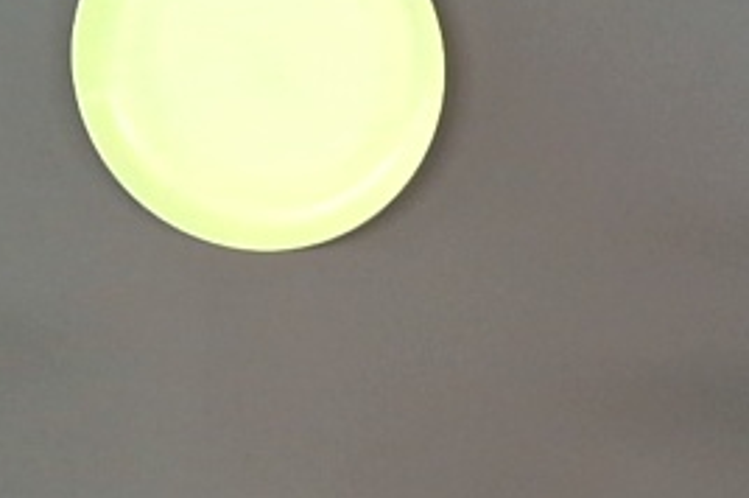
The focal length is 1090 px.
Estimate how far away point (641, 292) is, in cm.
58.8
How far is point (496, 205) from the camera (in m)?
0.573
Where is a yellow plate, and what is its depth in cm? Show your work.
Location: (258, 32)
Opposite edges: (74, 62), (442, 62)
Size in the image = 442 - 74 = 368 px
Physical size ≈ 18.3 cm
Depth = focal length * physical size / size in the image = 1090 * 18.3 / 368 = 54.2 cm
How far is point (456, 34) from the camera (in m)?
0.547
